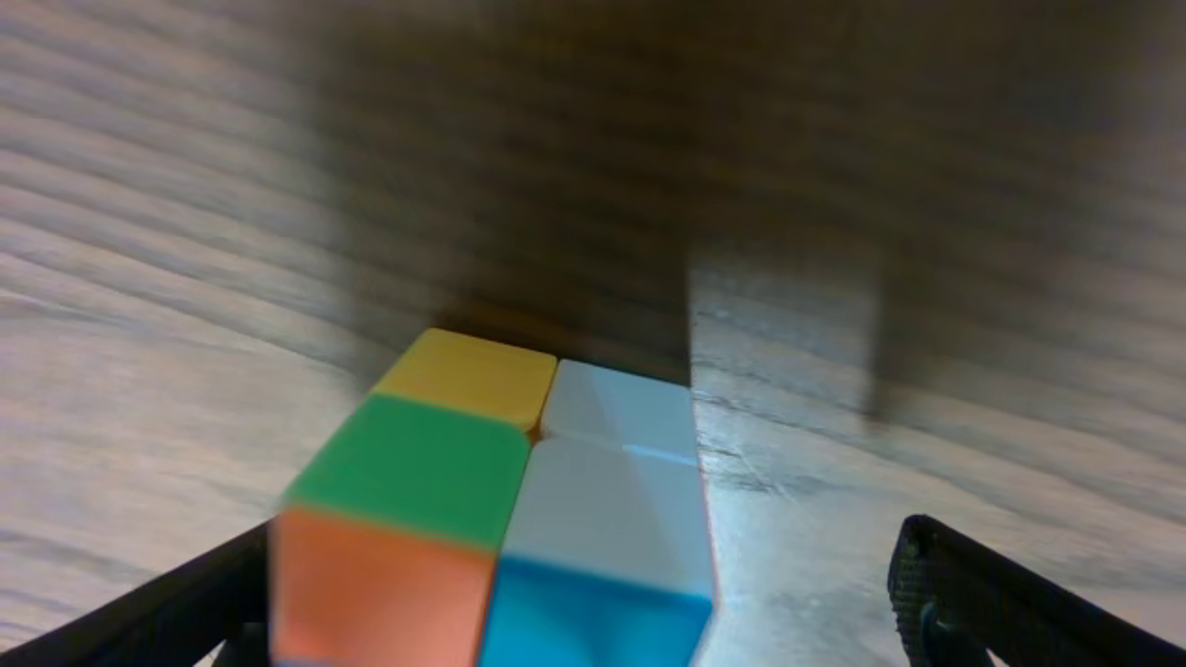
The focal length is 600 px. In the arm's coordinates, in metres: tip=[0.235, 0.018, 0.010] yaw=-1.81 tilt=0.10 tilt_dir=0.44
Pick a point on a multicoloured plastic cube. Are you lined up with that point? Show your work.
Multicoloured plastic cube: pixel (501, 501)
Going straight down, the gripper lands at: (602, 459)
Error right in the image ≈ -0.010 m
Error up in the image ≈ 0.021 m (measured parallel to the ground, though from here the point appears below the landing spot)
Image right, in the arm's axes = (cos(yaw), sin(yaw)) = (cos(-1.81), sin(-1.81)) = (-0.237, -0.972)
Image up, in the arm's axes = (-sin(yaw), cos(yaw)) = (0.972, -0.237)
Move = error right × image right + error up × image up = -0.010 × (-0.237, -0.972) + 0.021 × (0.972, -0.237) = (0.023, 0.005) m
Target = tip + move = (0.235, 0.018) + (0.023, 0.005) = (0.258, 0.023) m
Distance to move = √(0.023² + 0.005²) = 0.024 m
Lined up (within 0.02 m)? 0.024 ≥ 0.02, so no
